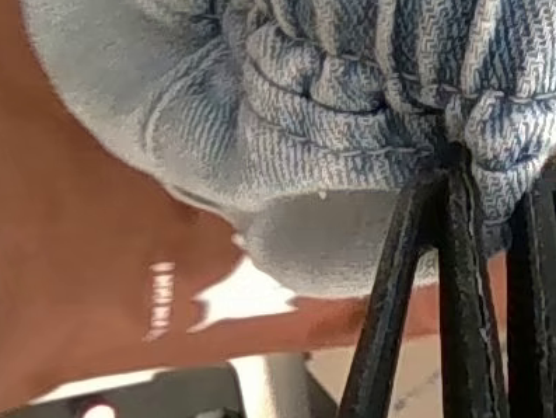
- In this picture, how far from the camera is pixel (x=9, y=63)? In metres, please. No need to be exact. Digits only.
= 0.31
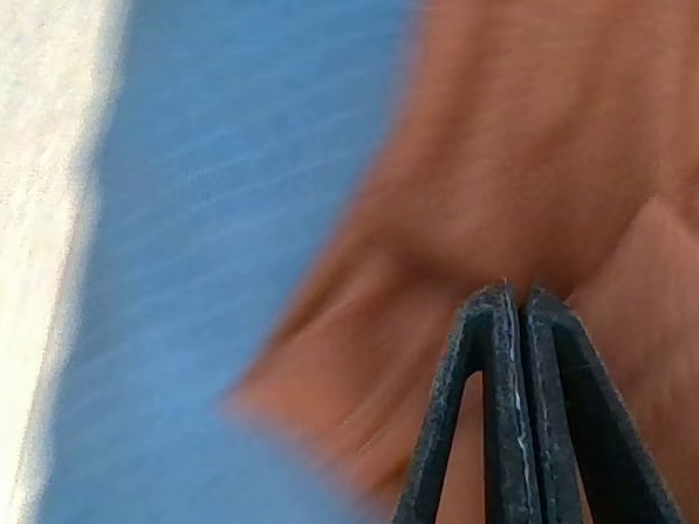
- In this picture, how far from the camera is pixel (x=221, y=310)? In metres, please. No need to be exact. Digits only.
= 0.17
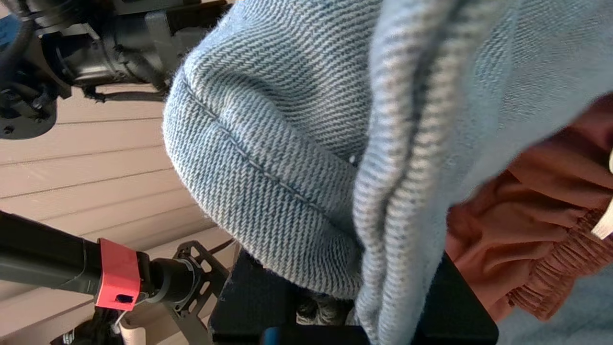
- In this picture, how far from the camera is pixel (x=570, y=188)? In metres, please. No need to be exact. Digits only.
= 0.25
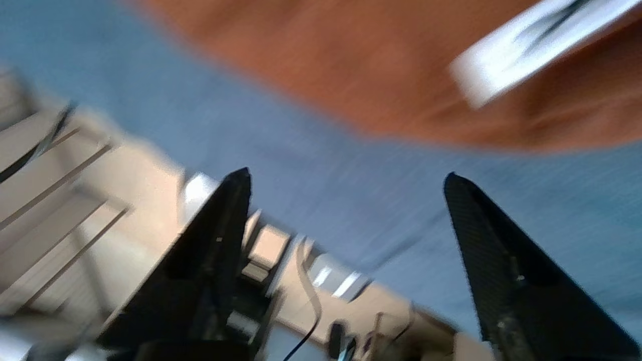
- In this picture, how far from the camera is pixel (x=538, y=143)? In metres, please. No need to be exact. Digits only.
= 0.12
